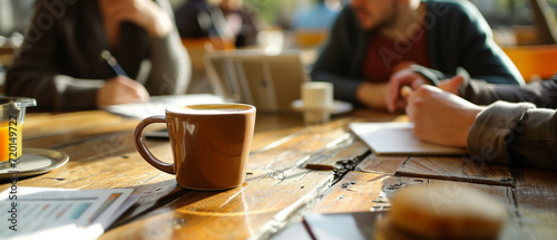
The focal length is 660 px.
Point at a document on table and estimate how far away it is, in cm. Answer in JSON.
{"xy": [162, 105], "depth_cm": 129.8}
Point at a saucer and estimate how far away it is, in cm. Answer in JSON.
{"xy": [332, 109], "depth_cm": 127.3}
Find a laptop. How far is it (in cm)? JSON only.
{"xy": [257, 78], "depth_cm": 136.4}
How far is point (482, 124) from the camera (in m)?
0.95
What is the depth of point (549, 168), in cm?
91.6
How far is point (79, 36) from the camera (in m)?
1.68
